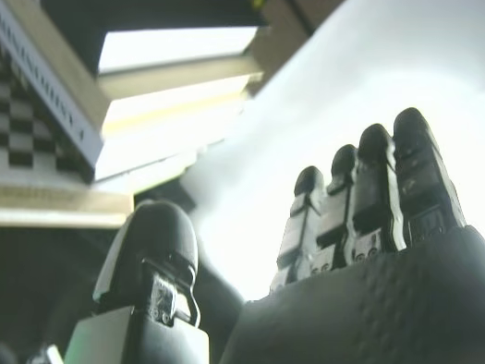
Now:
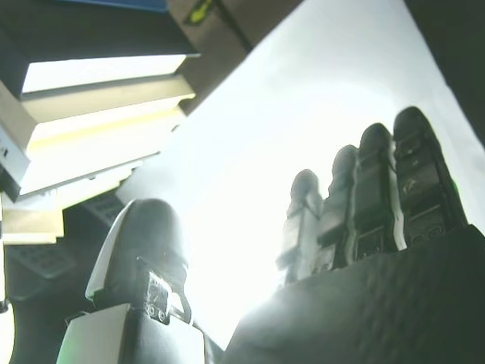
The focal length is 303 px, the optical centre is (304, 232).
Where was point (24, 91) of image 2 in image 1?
[100, 67]
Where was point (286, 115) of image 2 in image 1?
[355, 96]
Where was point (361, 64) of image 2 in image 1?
[445, 33]
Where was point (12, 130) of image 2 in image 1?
[88, 111]
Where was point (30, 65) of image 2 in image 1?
[107, 34]
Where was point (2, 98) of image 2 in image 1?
[79, 76]
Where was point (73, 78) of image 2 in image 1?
[146, 54]
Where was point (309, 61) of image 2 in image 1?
[383, 33]
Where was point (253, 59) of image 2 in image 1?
[321, 36]
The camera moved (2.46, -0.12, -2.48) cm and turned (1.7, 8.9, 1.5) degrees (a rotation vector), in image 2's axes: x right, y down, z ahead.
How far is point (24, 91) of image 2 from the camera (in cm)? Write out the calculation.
Match in image 1: (100, 67)
Lens distortion: too large to triangulate
Depth ≈ 18.6 cm
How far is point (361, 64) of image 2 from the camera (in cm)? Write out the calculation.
Match in image 1: (445, 33)
Lens distortion: small
Corrected for the turn = (445, 33) rotated by (-1.7, -8.9, -1.5) degrees = (385, 53)
Disparity in x = 385 - 361 = 24 px
Pixels from centre = 385 - 304 = 81 px
Depth = (focal length · move right - pixels from centre · move ahead) / disparity = (303 · 2.46 - 81 · (-2.48)) / 24 = (745.38 - (-200.88)) / 24 = 946.26 / 24 = 39.4 cm
